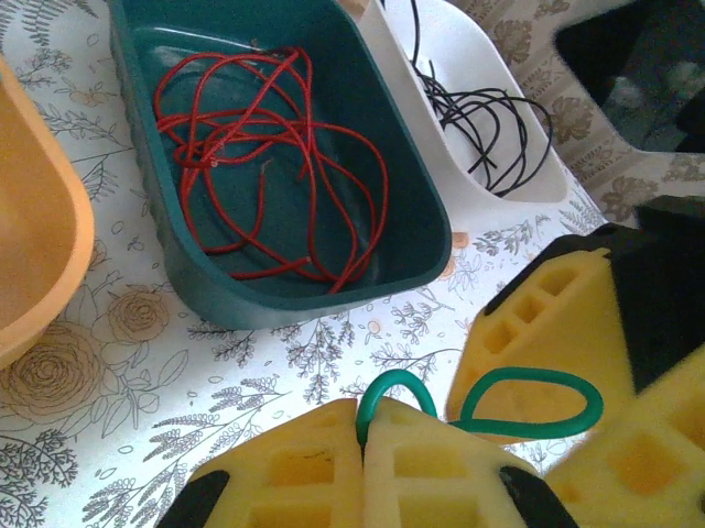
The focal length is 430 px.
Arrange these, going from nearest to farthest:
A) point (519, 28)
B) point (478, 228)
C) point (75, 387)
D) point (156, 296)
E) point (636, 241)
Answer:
point (636, 241) < point (75, 387) < point (156, 296) < point (478, 228) < point (519, 28)

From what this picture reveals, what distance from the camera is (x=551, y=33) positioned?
0.580 m

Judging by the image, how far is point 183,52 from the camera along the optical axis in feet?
0.960

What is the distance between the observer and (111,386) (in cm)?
18.7

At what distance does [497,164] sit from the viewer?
443 mm

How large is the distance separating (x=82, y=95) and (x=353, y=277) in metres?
0.190

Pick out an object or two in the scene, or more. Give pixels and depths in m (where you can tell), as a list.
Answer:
- red cable [226,144]
- white tray [485,193]: 0.301 m
- black cable [476,108]
- teal tray [332,298]: 0.189 m

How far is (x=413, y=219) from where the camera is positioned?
27.6cm

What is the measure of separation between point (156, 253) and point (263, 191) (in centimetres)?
8.0

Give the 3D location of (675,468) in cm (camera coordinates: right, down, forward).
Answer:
(5.3, 3.4, 7.1)

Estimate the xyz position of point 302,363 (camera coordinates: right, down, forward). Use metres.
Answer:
(-0.030, 0.056, 0.241)

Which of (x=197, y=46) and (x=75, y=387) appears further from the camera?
(x=197, y=46)

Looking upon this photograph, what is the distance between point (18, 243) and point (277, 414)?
0.143m

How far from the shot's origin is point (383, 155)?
0.292 metres

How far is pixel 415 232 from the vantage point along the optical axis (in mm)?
273

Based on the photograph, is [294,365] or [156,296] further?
[294,365]

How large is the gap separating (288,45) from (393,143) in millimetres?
126

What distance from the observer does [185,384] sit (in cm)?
20.3
